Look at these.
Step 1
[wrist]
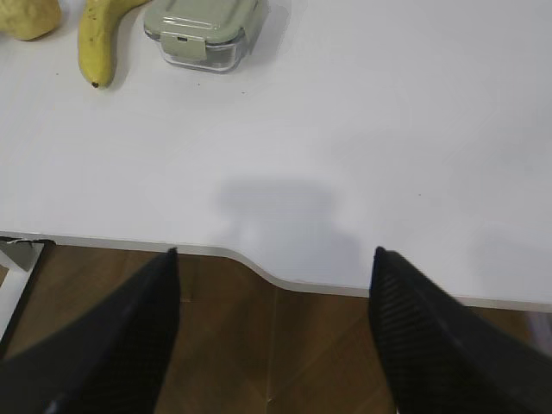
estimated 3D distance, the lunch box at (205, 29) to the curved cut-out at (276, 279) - 0.25 meters
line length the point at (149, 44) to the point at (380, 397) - 1.04 meters
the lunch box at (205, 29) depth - 0.41 meters
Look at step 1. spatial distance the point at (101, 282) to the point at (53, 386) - 1.29 meters
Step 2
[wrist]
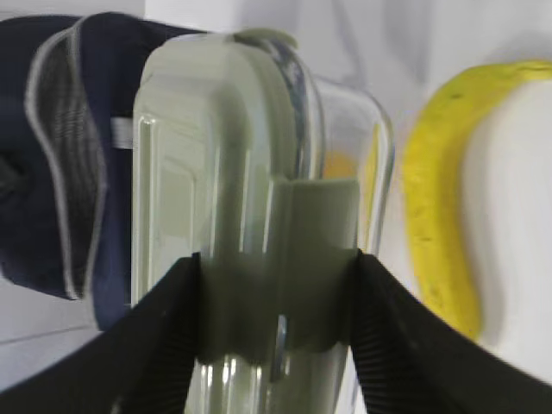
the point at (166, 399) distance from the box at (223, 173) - 0.05 meters
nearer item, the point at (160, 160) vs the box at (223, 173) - the box at (223, 173)
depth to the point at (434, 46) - 0.32 meters
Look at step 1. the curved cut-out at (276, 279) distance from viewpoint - 0.34 meters
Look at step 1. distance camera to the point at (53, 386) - 0.06 meters
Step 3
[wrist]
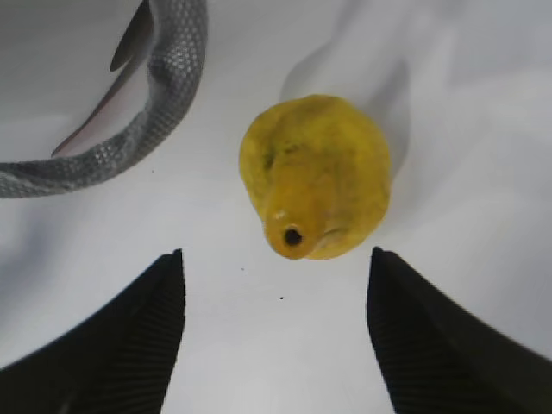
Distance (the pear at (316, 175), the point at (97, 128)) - 0.16 meters
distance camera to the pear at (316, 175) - 0.16 meters
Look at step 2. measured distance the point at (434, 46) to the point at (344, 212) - 0.26 meters
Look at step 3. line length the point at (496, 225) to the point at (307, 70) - 0.12 meters
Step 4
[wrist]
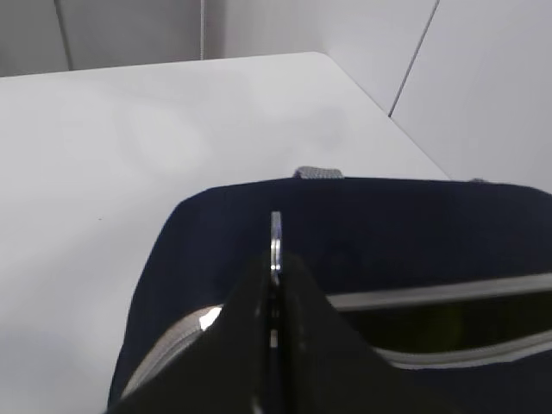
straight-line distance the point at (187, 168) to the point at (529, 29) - 0.40 meters
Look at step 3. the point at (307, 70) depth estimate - 0.23 meters
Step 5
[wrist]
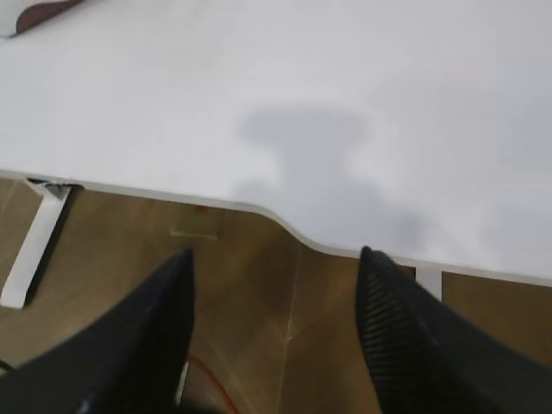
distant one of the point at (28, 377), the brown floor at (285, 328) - the brown floor at (285, 328)
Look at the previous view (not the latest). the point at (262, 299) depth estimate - 0.09 meters
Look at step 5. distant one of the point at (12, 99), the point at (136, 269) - the point at (136, 269)
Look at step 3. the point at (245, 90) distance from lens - 0.24 meters
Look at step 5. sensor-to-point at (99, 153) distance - 0.35 meters
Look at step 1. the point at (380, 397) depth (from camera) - 1.12 meters
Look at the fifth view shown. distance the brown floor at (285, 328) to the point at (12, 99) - 0.90 meters
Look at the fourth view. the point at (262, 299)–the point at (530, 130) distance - 0.46 meters
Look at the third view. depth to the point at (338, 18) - 0.23 meters
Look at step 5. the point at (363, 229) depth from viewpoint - 0.32 meters
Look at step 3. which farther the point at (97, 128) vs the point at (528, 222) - the point at (97, 128)
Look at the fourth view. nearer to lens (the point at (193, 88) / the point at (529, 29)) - the point at (529, 29)
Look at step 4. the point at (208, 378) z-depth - 0.06 meters
